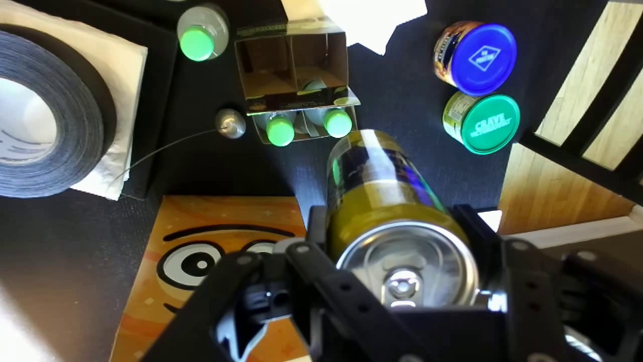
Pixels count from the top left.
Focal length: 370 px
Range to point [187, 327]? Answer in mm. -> 88 mm
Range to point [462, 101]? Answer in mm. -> 522 mm
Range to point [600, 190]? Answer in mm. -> 1825 mm
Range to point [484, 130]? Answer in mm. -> 520 mm
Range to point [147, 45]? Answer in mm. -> 405 mm
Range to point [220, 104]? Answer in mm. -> 486 mm
